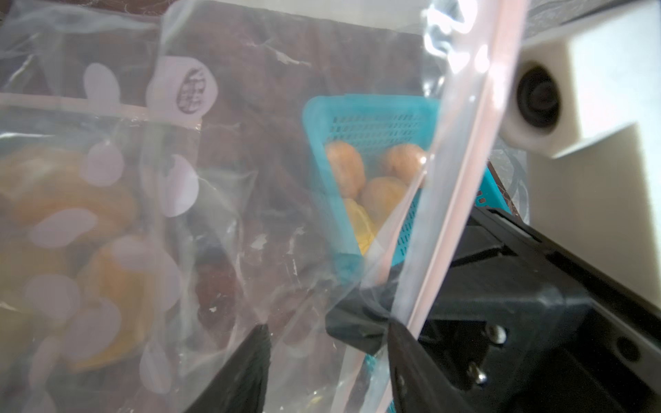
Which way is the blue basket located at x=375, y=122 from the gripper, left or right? Right.
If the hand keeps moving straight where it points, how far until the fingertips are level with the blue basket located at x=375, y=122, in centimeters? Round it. 26 centimeters.
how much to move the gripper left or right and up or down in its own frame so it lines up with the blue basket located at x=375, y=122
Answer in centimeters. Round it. 6 centimeters right, 4 centimeters up.
